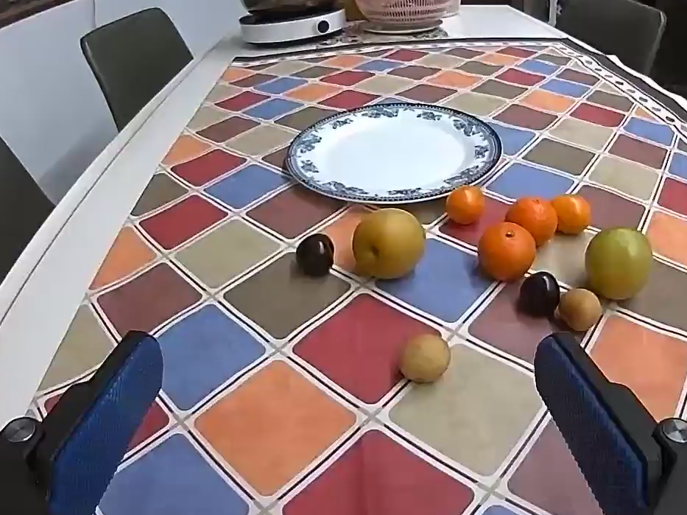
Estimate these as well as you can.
<question>In the horizontal range covered by the small tan fruit at pixel <425, 359> and the green fruit at pixel <617, 253>, is the small tan fruit at pixel <425, 359> at the right or left end?
a. right b. left</question>
<answer>b</answer>
<question>If paper is unrolled rightward across the image from beyond both, which of the green fruit at pixel <617, 253> or the small tan fruit at pixel <425, 359> vanishes under it first?
a. the small tan fruit b. the green fruit</question>
<answer>a</answer>
